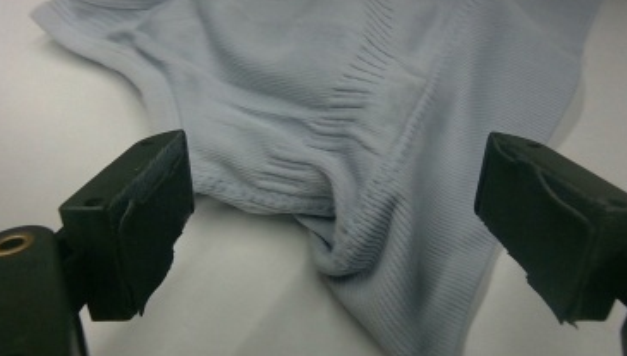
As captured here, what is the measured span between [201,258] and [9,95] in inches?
6.94

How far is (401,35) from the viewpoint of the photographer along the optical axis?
185mm

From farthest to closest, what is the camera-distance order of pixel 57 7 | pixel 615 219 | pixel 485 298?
pixel 57 7
pixel 485 298
pixel 615 219

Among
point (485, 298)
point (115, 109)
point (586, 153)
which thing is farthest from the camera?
point (115, 109)

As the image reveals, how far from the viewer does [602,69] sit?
0.178m

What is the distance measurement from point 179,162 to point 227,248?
57 mm

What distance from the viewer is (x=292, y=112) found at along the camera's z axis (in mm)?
161

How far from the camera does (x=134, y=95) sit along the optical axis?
201 millimetres

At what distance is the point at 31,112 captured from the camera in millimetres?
202

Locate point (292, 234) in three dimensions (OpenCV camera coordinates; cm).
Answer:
(-0.7, 2.1, 13.7)

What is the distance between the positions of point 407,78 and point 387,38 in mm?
30

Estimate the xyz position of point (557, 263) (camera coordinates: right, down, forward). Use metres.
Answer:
(0.047, 0.017, 0.072)

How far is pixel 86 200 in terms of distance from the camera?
6.7 centimetres

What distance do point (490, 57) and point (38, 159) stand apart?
8.87 inches

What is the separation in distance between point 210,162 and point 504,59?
0.147 m

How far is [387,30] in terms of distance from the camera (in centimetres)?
18.7

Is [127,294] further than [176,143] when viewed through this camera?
No

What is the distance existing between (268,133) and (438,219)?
0.239ft

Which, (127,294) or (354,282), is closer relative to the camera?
(127,294)

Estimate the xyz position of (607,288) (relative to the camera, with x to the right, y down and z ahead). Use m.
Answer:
(0.052, 0.019, 0.067)

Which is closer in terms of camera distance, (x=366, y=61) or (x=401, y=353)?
(x=401, y=353)

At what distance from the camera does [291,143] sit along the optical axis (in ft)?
0.480

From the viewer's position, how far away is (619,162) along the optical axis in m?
0.146
